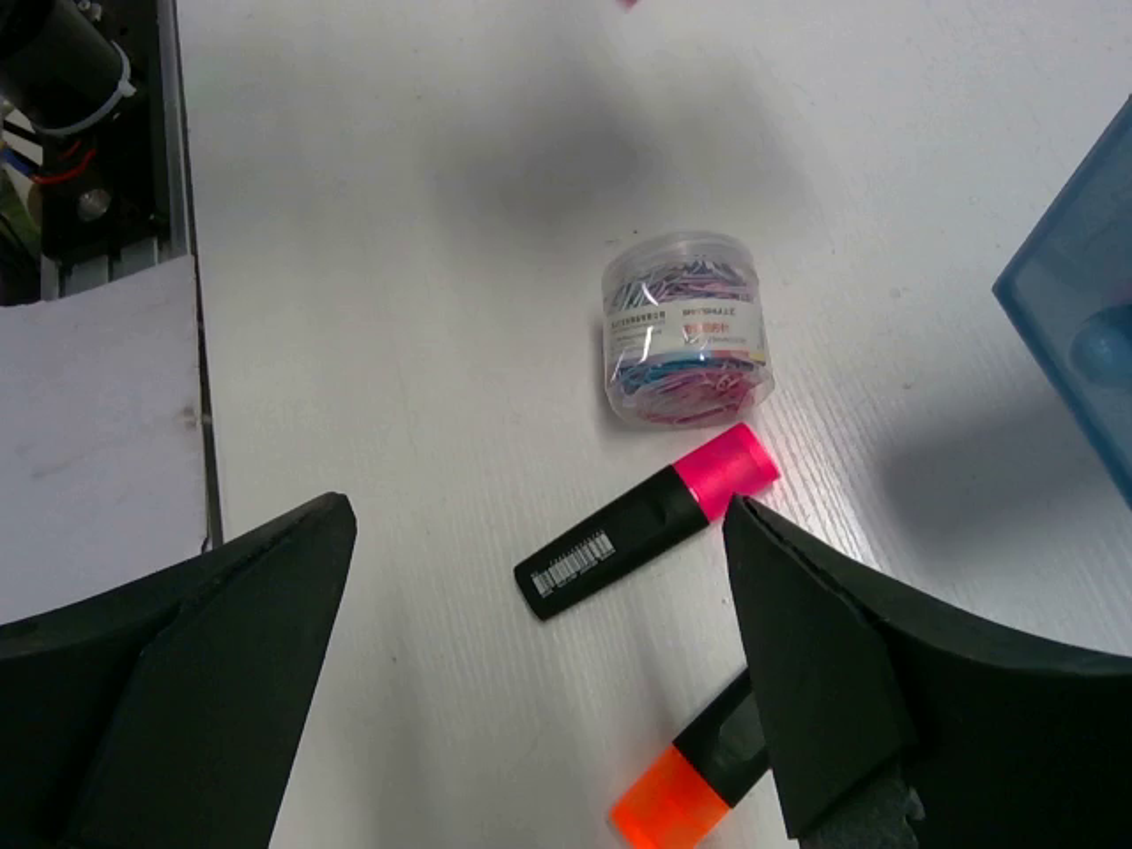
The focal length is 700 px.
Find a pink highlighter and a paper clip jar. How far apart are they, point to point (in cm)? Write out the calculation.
Pink highlighter: pixel (646, 524), depth ≈ 25.7 cm
Paper clip jar: pixel (687, 329), depth ≈ 23.6 cm
Difference across the image ≈ 7.0 cm
Depth difference = 25.7 − 23.6 = 2.1 cm
Distance = √(difference across the image² + depth difference²) = √(7.0² + 2.1²) = 7.3 cm
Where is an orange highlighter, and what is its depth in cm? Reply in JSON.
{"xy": [690, 782], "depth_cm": 22.5}
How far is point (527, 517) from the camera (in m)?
0.281
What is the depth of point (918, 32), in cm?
32.0
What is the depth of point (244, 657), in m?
0.100
